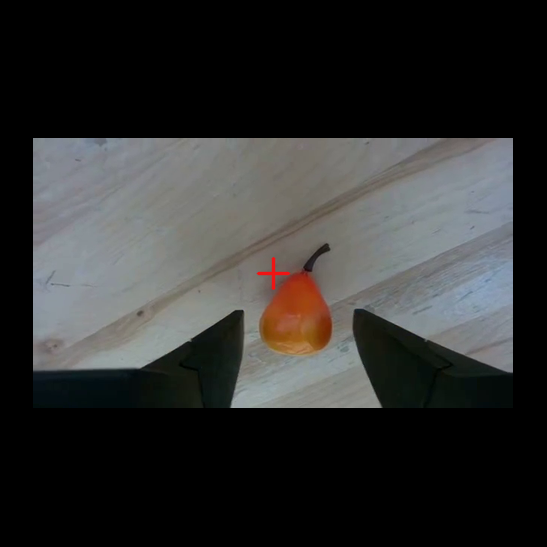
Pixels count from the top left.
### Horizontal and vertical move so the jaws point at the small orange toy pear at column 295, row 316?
left: 0.2 cm, then up: 0.6 cm

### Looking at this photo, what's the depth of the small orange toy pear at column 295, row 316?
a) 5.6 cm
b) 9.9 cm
b

